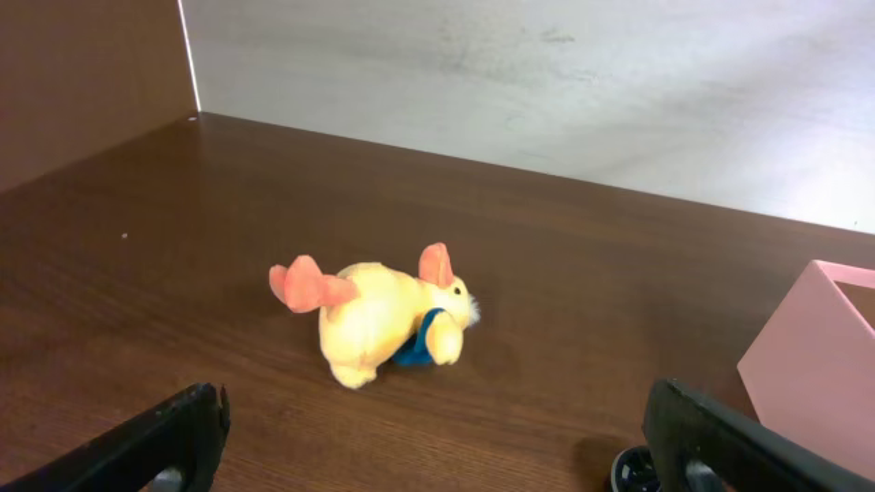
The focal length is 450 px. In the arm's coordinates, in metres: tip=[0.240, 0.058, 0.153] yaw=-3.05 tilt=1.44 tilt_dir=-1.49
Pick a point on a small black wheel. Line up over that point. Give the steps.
Small black wheel: at (639, 465)
Going straight down, the gripper lands: below the image
Error right in the image ≈ 0.123 m
Error up in the image ≈ 0.074 m
Image right, in the arm's axes = (cos(yaw), sin(yaw)) = (cos(-3.05), sin(-3.05)) = (-0.996, -0.091)
Image up, in the arm's axes = (-sin(yaw), cos(yaw)) = (0.091, -0.996)
Move = error right × image right + error up × image up = 0.123 × (-0.996, -0.091) + 0.074 × (0.091, -0.996) = (-0.116, -0.085) m
New position = tip + move = (0.240, 0.058) + (-0.116, -0.085) = (0.124, -0.027) m
Distance to move = √((-0.116)² + (-0.085)²) = 0.144 m
Lined up before moving (within 0.02 m)? 0.144 ≥ 0.02, so no
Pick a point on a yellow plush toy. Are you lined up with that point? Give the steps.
Yellow plush toy: at (397, 316)
Going straight down, the gripper lands: below the image
Error right in the image ≈ -0.016 m
Error up in the image ≈ 0.148 m
Image right, in the arm's axes = (cos(yaw), sin(yaw)) = (cos(-3.05), sin(-3.05)) = (-0.996, -0.091)
Image up, in the arm's axes = (-sin(yaw), cos(yaw)) = (0.091, -0.996)
Move = error right × image right + error up × image up = -0.016 × (-0.996, -0.091) + 0.148 × (0.091, -0.996) = (0.029, -0.146) m
New position = tip + move = (0.240, 0.058) + (0.029, -0.146) = (0.269, -0.088) m
Distance to move = √(0.029² + (-0.146)²) = 0.149 m
Lined up (within 0.02 m)? 0.149 ≥ 0.02, so no
